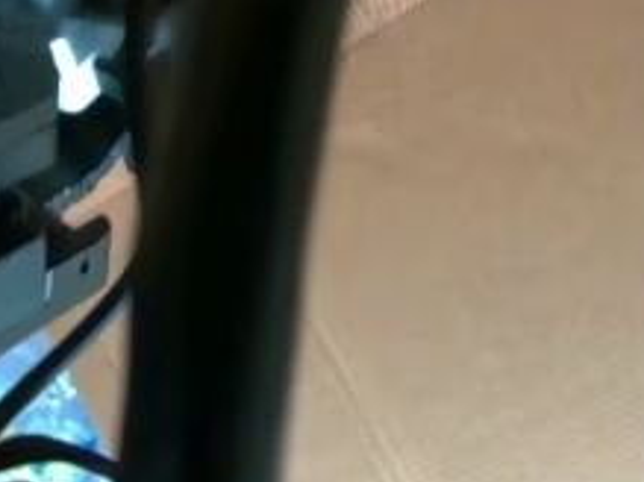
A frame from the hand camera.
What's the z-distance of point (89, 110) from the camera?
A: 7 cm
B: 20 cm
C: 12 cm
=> B: 20 cm
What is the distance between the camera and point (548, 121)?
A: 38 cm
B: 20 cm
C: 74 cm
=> C: 74 cm
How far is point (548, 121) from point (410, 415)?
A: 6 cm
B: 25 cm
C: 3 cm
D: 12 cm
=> B: 25 cm
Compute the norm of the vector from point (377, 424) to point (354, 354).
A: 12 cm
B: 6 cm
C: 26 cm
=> B: 6 cm
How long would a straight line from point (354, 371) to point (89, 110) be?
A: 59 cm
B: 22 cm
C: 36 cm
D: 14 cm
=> A: 59 cm
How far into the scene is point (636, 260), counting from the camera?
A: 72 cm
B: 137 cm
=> A: 72 cm
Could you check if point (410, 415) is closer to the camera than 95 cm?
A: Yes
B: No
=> A: Yes
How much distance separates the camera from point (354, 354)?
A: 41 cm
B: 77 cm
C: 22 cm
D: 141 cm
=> B: 77 cm
